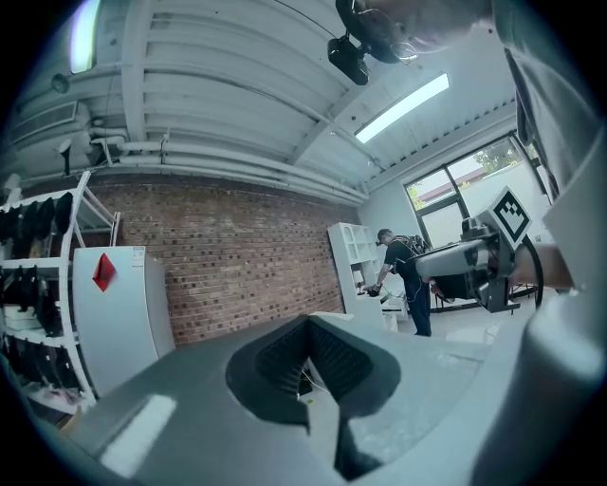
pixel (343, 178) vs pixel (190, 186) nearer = pixel (190, 186)
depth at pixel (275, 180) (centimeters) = 177
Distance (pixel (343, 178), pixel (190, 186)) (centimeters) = 253
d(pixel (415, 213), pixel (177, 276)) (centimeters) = 361
